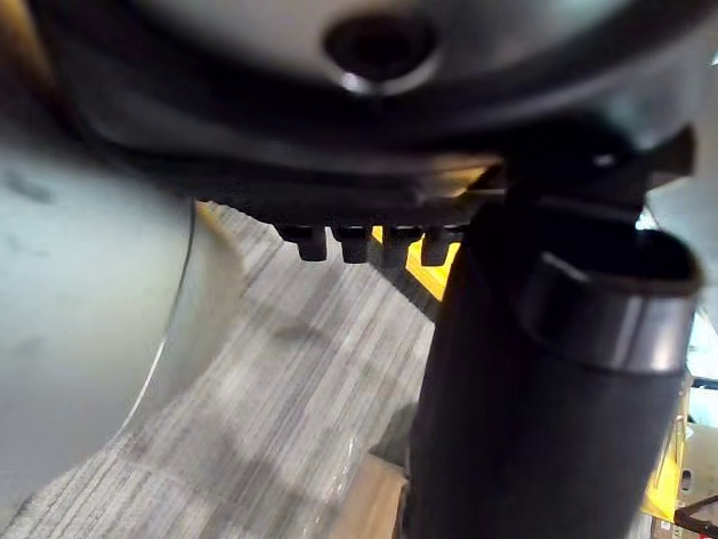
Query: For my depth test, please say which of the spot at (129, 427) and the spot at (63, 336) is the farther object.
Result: The spot at (129, 427)
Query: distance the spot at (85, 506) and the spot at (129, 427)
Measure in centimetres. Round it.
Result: 71 centimeters
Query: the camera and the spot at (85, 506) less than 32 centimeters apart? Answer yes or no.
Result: No
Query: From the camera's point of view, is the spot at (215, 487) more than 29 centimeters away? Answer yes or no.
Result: Yes
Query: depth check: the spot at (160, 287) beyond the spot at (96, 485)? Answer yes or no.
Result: No
